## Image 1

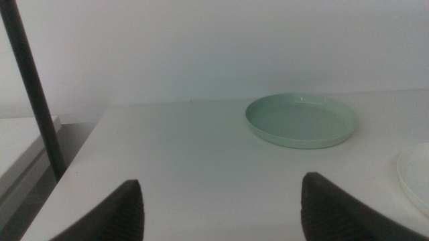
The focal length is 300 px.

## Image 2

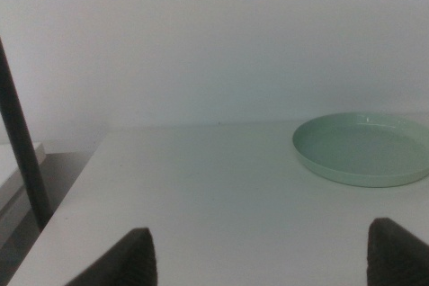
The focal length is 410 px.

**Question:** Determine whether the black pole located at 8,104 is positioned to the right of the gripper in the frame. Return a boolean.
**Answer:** False

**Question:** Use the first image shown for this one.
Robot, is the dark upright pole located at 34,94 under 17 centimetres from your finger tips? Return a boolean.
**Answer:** False

